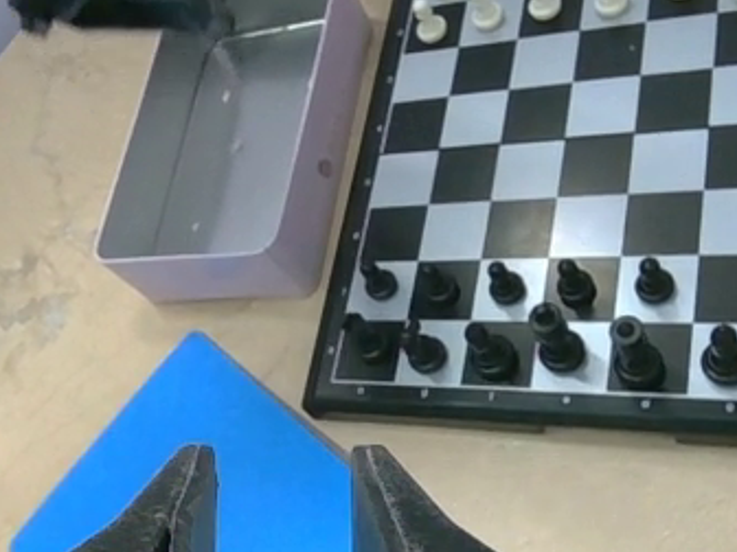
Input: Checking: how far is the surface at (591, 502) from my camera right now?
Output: 39.5 centimetres
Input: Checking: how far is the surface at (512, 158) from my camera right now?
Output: 47.2 centimetres
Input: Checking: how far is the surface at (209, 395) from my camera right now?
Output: 49.0 centimetres
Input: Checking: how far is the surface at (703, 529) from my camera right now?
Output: 37.5 centimetres
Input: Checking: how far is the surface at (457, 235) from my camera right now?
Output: 46.3 centimetres
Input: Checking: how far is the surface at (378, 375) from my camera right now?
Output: 44.3 centimetres
